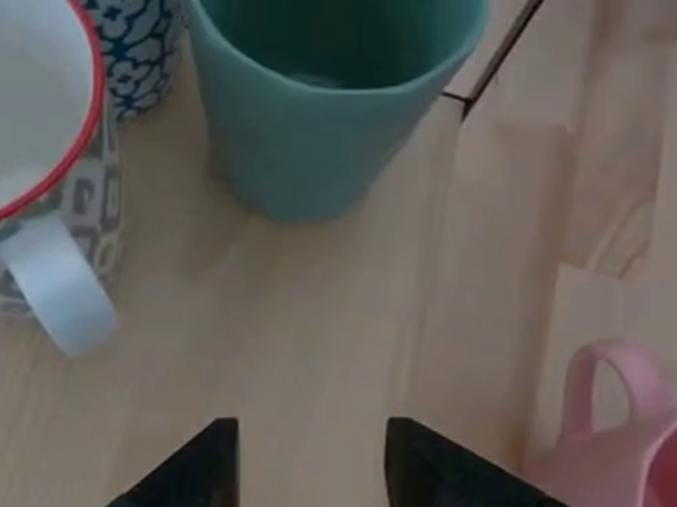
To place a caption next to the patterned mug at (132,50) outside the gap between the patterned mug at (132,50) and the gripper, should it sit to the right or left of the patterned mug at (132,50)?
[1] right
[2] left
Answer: [2] left
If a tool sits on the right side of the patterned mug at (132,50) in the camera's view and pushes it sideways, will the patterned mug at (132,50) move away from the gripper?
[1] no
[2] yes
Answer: [2] yes
